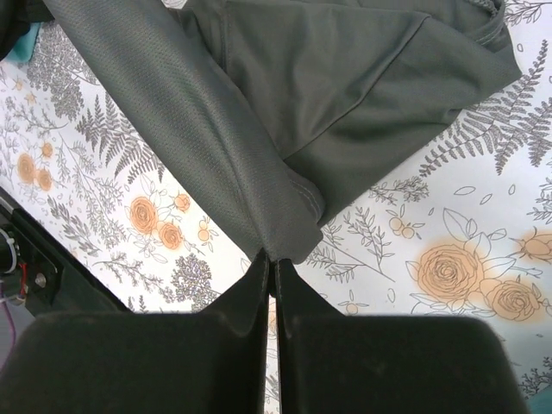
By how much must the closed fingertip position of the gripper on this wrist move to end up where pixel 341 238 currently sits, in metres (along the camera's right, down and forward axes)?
(0.052, 0.002, 0.114)

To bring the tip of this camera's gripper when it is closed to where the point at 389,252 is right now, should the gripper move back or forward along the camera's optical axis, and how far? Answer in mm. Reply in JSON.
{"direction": "forward", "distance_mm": 99}

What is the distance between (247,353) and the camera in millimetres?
49

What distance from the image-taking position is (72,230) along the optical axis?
16.33 inches

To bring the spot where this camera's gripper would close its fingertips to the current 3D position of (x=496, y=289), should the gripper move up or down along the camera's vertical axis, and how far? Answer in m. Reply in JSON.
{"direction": "down", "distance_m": 0.033}

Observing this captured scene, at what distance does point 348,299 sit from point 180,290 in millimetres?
174

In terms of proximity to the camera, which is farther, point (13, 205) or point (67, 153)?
point (13, 205)

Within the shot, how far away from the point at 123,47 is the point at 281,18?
145 millimetres

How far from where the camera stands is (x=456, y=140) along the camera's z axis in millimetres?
219

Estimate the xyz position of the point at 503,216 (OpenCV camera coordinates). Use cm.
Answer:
(14.5, 0.3, 21.4)

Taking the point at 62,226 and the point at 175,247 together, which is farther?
the point at 62,226

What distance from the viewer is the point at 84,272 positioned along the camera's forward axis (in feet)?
1.39

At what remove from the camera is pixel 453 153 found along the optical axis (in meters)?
0.22

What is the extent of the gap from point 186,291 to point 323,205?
178mm

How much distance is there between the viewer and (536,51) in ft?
0.64

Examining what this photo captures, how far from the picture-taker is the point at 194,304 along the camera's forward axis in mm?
342

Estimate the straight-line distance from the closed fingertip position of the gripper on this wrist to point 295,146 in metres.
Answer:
0.13

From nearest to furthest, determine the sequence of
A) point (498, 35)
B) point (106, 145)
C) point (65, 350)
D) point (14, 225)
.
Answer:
point (65, 350)
point (498, 35)
point (106, 145)
point (14, 225)

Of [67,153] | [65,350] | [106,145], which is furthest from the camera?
[67,153]

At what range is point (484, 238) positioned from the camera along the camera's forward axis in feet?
0.72

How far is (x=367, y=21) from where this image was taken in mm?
223

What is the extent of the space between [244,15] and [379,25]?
105 millimetres

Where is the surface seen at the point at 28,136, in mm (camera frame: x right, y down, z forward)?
(-316, -95, 428)

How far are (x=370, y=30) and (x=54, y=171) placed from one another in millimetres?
392

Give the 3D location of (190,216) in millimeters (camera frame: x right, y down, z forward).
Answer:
(-83, 5, 328)

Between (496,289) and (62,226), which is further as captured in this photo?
(62,226)

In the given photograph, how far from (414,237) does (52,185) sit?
1.387ft
